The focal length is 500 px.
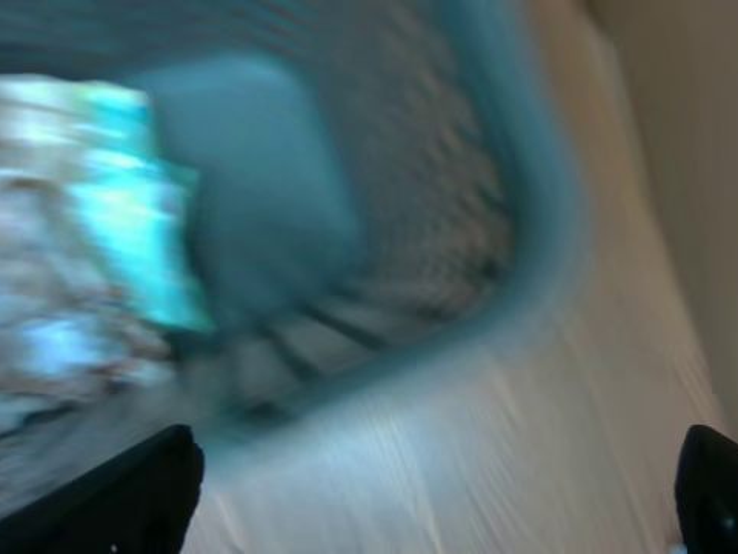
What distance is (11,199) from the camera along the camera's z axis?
0.356 metres

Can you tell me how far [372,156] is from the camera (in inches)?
19.69

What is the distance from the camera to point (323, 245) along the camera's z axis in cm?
45.9

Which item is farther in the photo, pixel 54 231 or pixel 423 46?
pixel 423 46

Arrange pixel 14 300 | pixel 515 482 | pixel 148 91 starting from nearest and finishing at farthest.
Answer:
1. pixel 14 300
2. pixel 148 91
3. pixel 515 482

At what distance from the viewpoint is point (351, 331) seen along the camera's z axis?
1.563ft

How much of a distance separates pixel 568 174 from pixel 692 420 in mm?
335

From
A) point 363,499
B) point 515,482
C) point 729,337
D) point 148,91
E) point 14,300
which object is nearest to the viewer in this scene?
point 14,300

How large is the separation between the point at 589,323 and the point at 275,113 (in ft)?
1.301

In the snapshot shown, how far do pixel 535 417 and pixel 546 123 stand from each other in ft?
1.076

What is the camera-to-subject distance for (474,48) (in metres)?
0.539

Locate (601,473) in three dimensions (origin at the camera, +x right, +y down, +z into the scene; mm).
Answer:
(259, 218, 529)

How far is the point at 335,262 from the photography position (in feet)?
1.522

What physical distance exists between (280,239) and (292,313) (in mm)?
67

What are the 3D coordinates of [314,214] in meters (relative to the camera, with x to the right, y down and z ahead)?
(-0.048, -0.056, 0.458)

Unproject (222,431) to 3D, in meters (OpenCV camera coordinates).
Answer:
(-0.125, 0.133, 0.444)

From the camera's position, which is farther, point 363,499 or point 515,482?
point 515,482

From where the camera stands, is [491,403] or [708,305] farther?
[708,305]

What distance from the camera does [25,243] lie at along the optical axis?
365mm

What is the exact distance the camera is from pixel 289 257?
1.478 ft

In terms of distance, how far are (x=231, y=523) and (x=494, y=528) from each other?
0.255m

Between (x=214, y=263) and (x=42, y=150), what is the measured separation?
0.462ft

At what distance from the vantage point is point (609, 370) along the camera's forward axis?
0.544 meters
